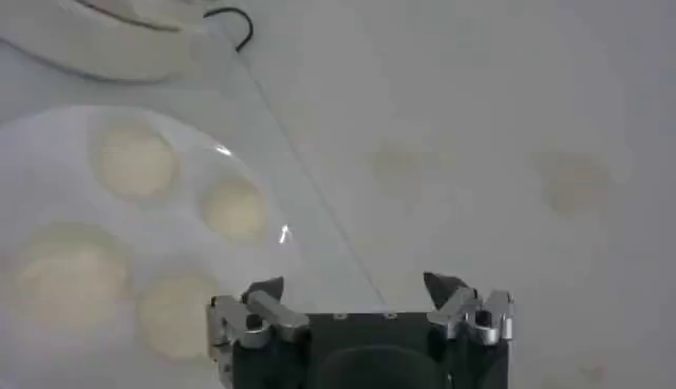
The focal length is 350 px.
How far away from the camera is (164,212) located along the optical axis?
0.370 m

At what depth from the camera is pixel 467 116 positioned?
18.06 inches

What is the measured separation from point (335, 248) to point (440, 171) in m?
0.198

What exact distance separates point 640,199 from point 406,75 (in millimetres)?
319

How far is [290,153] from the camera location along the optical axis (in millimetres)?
612

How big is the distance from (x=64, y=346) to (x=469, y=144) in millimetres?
469

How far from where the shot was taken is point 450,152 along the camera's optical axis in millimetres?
479

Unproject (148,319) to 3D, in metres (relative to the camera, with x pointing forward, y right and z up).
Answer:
(0.301, -0.169, -0.106)

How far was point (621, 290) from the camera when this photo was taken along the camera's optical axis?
15.81 inches

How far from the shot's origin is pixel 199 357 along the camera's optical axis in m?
0.312

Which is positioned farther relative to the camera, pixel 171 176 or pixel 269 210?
pixel 269 210

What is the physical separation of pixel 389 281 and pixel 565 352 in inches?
10.01

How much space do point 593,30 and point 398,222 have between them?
33.4cm

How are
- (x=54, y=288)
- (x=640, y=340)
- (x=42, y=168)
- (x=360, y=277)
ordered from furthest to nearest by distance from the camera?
(x=360, y=277), (x=640, y=340), (x=42, y=168), (x=54, y=288)

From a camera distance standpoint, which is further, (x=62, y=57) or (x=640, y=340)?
(x=640, y=340)

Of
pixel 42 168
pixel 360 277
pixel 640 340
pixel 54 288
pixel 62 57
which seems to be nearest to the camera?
pixel 54 288

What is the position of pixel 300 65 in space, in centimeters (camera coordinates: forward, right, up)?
(58.8, -6.8, 22.9)

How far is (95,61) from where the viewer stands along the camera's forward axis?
0.381 metres

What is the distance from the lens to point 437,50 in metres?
0.463

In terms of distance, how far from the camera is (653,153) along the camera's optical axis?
36.6 cm

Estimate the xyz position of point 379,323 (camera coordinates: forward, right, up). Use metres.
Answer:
(0.129, 0.015, -0.046)

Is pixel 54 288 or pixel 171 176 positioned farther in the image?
pixel 171 176

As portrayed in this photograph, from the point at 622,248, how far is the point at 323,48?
0.493m
